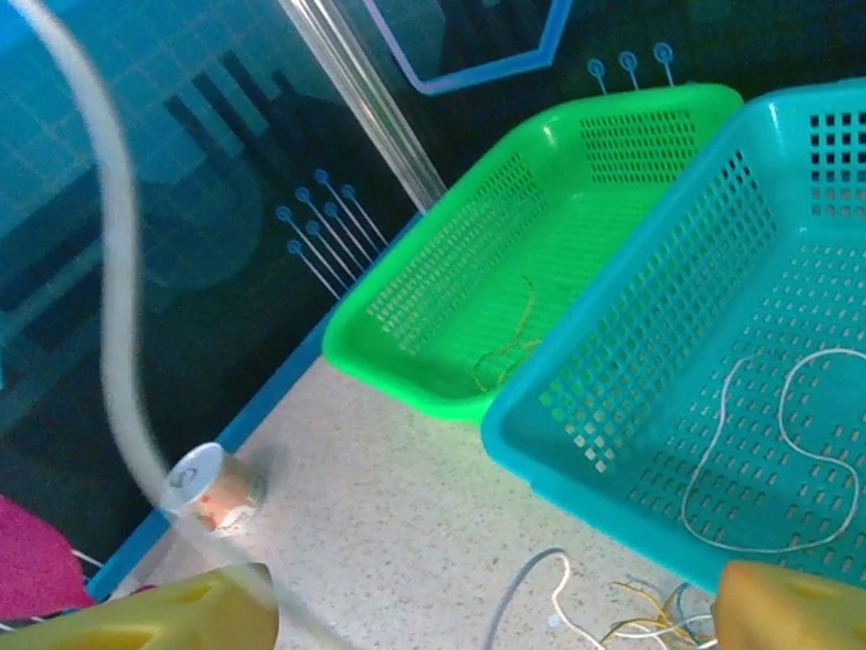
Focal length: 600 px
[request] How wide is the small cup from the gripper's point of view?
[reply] 0.091 meters
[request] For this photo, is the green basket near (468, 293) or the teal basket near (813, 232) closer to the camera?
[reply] the teal basket
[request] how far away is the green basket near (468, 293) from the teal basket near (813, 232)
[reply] 0.320 meters
